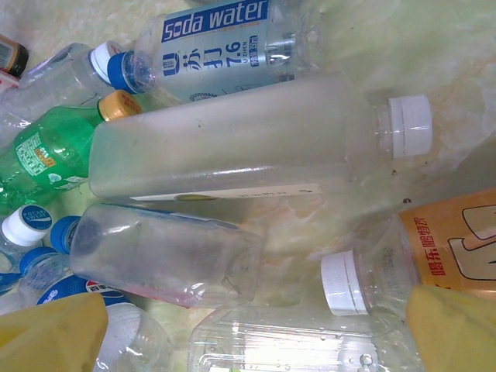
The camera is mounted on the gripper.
Q: Checking alignment with the frosted white-capped bottle at pixel (307,135): does the arm go left or right?
A: Right.
Q: Checking alignment with the white cap at pixel (411,110): does the arm go left or right?
A: Right.
Q: Camera distance of the frosted white-capped bottle at pixel (307,135)?
A: 5.7 inches.
Q: In the direction the gripper is pointing, how far off is the white cap at pixel (411,110)?
A: 2.9 inches.
